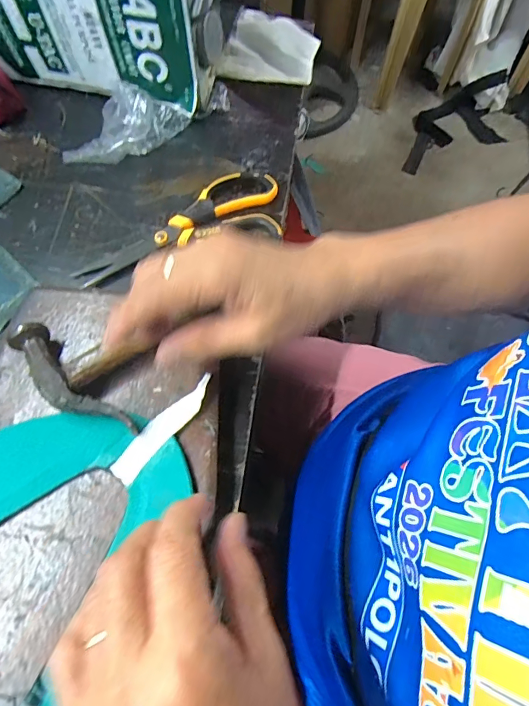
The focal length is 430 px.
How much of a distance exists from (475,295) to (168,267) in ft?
0.695

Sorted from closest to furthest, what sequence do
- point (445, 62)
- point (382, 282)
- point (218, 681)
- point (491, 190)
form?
point (218, 681) < point (382, 282) < point (491, 190) < point (445, 62)

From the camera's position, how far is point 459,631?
172 mm

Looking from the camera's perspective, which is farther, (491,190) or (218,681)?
(491,190)

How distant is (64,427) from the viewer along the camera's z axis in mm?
307

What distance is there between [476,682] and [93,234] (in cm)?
41.2

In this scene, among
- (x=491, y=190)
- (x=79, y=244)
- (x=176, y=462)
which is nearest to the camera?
(x=176, y=462)

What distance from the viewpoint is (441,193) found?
131.3cm

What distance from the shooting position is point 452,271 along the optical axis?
28.5 centimetres

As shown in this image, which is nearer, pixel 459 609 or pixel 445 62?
pixel 459 609

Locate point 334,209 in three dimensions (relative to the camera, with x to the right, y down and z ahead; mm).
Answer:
(208, -428, 1277)

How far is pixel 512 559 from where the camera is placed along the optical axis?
0.170 metres

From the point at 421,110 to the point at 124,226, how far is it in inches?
57.03

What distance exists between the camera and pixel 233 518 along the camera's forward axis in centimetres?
21.0

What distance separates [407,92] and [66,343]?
164.0cm

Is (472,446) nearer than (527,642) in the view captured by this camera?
No

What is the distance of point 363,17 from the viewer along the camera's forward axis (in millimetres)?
1569

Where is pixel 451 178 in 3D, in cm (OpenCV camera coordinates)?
(58.9, -54.9, 134.7)

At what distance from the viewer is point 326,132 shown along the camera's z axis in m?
1.463

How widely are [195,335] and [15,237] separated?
262mm

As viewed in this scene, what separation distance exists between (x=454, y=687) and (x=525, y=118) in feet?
5.968

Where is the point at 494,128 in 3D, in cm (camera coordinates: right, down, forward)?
(78.2, -76.1, 145.4)

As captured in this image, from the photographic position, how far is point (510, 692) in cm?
15.1
